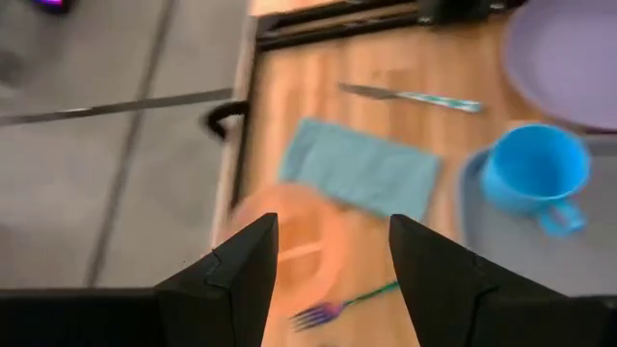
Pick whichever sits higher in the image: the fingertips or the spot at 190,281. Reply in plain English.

In the image, the fingertips appear higher than the spot at 190,281.

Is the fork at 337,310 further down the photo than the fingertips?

Yes.

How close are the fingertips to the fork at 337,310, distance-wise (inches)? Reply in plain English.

Looks like 14.0 inches.

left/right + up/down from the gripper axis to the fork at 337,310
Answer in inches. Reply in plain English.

Aligning the claw with the fork at 337,310 in the tool frame takes 1.0 inches to the right and 10.3 inches down.

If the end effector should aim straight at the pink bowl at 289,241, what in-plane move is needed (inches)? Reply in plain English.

Move 1.7 inches to the left and 8.0 inches down to align with the pink bowl at 289,241.

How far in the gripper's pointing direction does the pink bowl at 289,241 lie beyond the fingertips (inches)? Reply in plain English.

Roughly 12.6 inches ahead of the tips.

